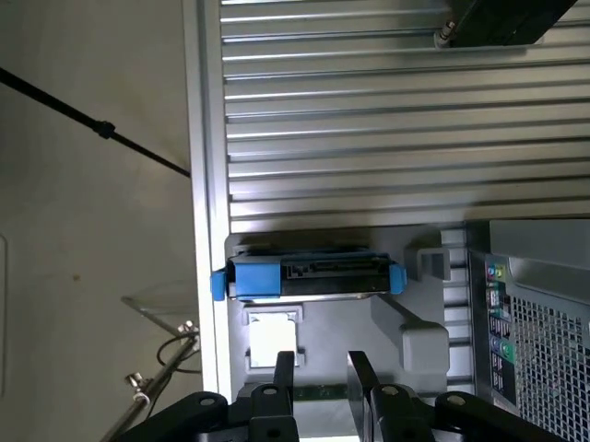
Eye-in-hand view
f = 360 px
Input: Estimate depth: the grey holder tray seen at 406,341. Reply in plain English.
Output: Close to 22.4 centimeters.
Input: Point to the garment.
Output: I'd need a view that shows the garment, and this one doesn't.
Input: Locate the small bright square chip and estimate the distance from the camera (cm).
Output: 271,339, 34.6 centimeters
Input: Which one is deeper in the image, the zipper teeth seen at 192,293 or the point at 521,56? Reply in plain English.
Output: I can't tell, because I don't see any zipper teeth.
